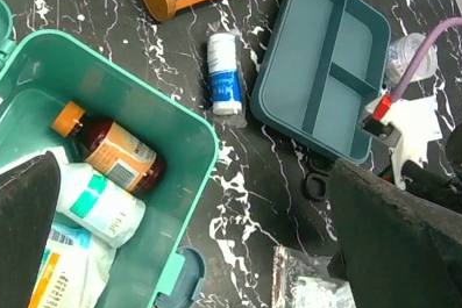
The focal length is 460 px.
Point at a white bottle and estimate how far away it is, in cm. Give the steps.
Pixel: (92, 201)
Endpoints: (81, 225), (108, 181)
Span in the image = √((108 - 81)² + (225 - 181)²) = 52 px
Physical span ≈ 4.0 cm
Depth = focal length × physical span / span in the image = 460 × 4.0 / 52 = 35.4 cm
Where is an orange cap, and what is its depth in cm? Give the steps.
Pixel: (66, 120)
Endpoints: (58, 132), (77, 105)
Span in the image = √((77 - 58)² + (132 - 105)²) = 33 px
Physical span ≈ 2.7 cm
Depth = focal length × physical span / span in the image = 460 × 2.7 / 33 = 37.6 cm
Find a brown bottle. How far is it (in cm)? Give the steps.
Pixel: (115, 152)
Endpoints: (60, 112), (155, 183)
Span in the image = √((155 - 60)² + (183 - 112)²) = 119 px
Physical span ≈ 10.0 cm
Depth = focal length × physical span / span in the image = 460 × 10.0 / 119 = 38.7 cm
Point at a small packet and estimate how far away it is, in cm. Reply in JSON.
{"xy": [312, 302], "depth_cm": 47.3}
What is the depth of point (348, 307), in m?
0.48
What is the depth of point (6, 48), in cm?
28.2
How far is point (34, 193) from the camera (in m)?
0.13
